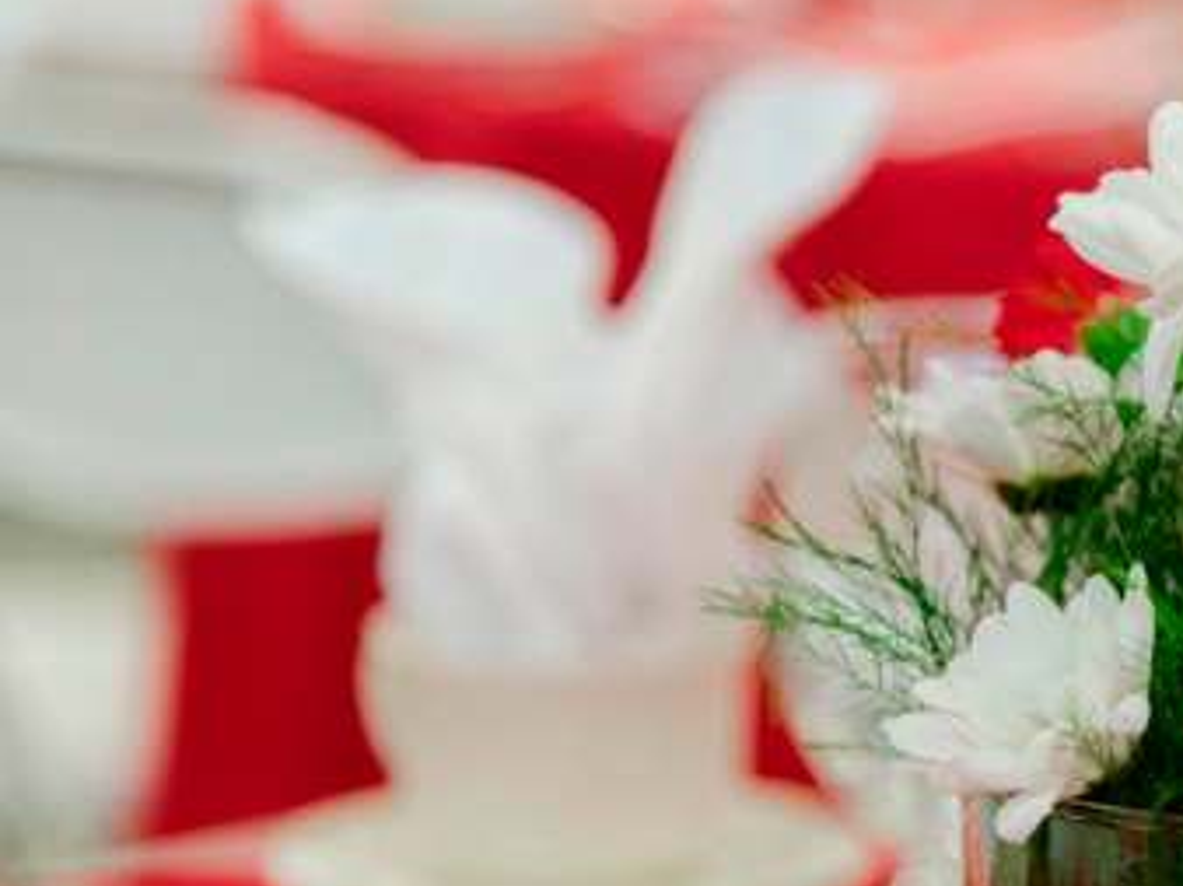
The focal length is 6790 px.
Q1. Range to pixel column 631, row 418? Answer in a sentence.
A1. Pixel column 631, row 418 sits 150.3 centimetres from the camera.

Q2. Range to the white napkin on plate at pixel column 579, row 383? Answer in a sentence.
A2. The white napkin on plate at pixel column 579, row 383 sits 151.1 centimetres from the camera.

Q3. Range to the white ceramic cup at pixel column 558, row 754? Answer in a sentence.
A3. The white ceramic cup at pixel column 558, row 754 sits 149.4 centimetres from the camera.

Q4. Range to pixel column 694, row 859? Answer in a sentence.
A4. Pixel column 694, row 859 sits 149.5 centimetres from the camera.

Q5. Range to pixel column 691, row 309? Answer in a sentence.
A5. Pixel column 691, row 309 sits 149.0 centimetres from the camera.

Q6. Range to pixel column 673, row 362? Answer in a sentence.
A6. Pixel column 673, row 362 sits 149.8 centimetres from the camera.

